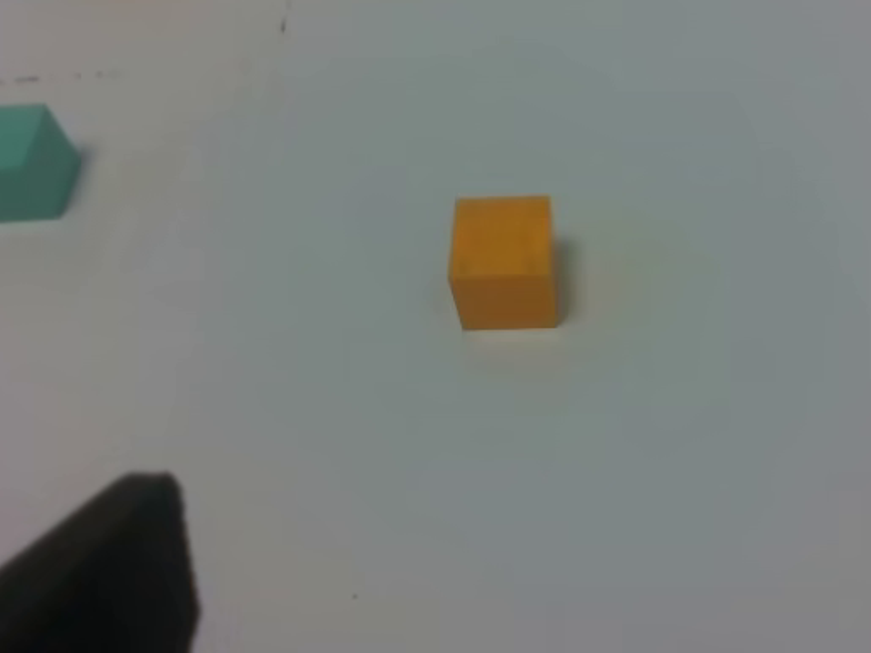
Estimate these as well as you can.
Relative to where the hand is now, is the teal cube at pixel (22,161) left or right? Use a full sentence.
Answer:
The teal cube at pixel (22,161) is positioned to the gripper's left.
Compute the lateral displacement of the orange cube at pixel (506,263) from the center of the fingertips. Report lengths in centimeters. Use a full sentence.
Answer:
Seen from the wrist camera, the orange cube at pixel (506,263) is offset from the fingertips by 0.5 cm to the left.
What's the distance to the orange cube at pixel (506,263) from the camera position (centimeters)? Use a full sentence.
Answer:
Along the camera's viewing axis, the orange cube at pixel (506,263) is 40.4 cm out.
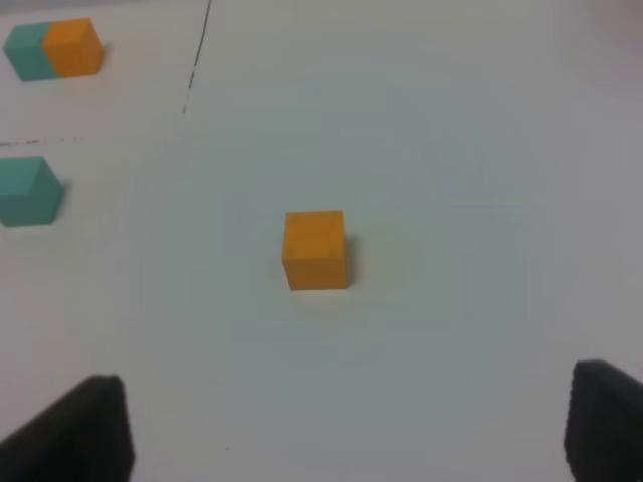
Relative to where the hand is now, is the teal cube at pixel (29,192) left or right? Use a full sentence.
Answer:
The teal cube at pixel (29,192) is positioned to the gripper's left.
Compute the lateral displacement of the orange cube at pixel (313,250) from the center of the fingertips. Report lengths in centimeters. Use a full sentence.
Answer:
Seen from the wrist camera, the orange cube at pixel (313,250) is offset from the fingertips by 0.7 cm to the left.
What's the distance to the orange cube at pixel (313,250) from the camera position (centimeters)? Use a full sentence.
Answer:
Along the camera's viewing axis, the orange cube at pixel (313,250) is 40.4 cm out.
